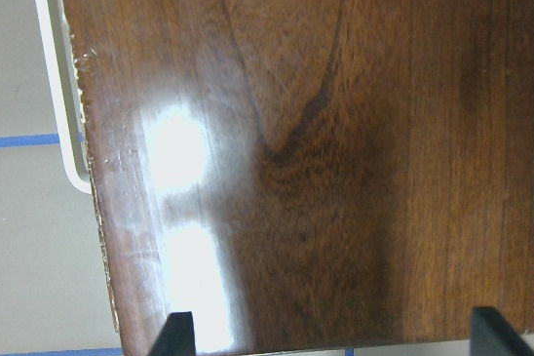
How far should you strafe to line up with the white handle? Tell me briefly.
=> Looks like 16.4 centimetres to the left.
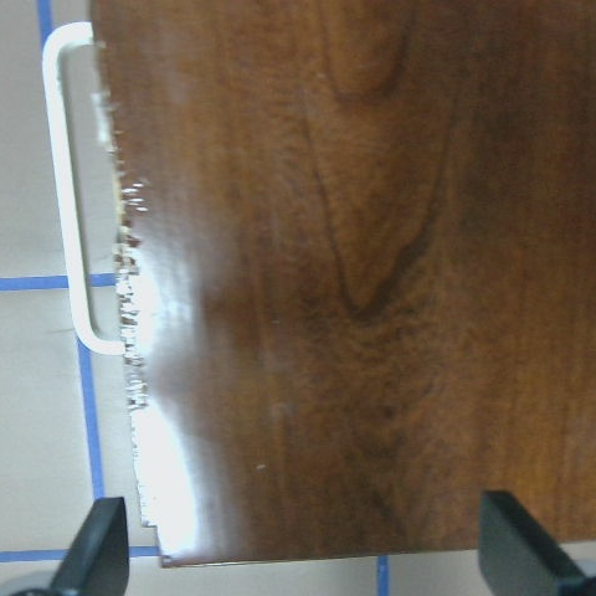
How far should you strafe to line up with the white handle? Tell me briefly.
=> Looks like 10.3 centimetres to the left.
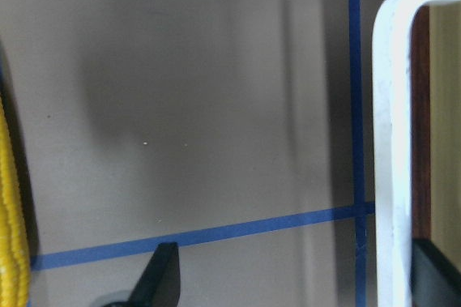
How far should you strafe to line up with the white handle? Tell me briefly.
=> Looks like 3.2 centimetres to the right.
